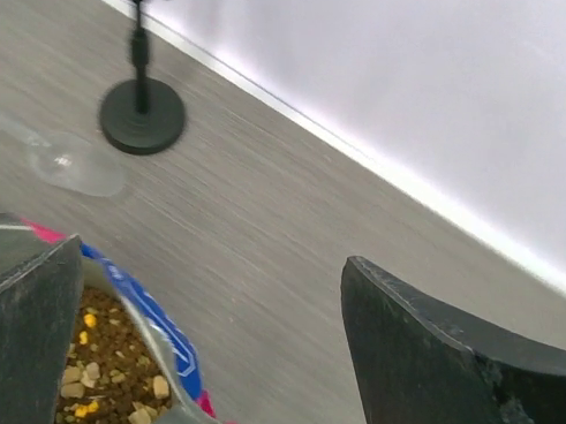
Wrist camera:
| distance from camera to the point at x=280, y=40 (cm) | 61.5 |
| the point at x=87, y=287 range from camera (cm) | 37.7 |
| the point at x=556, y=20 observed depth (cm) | 44.7 |
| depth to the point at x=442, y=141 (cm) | 60.5 |
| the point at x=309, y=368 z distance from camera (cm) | 54.1 |
